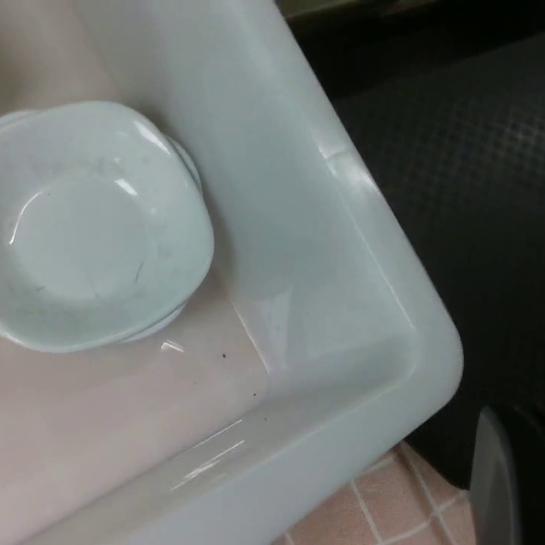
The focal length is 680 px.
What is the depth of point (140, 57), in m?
0.390
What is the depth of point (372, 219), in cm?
28.8
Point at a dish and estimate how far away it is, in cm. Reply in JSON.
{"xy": [73, 228], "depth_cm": 37.4}
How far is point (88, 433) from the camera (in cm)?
36.7
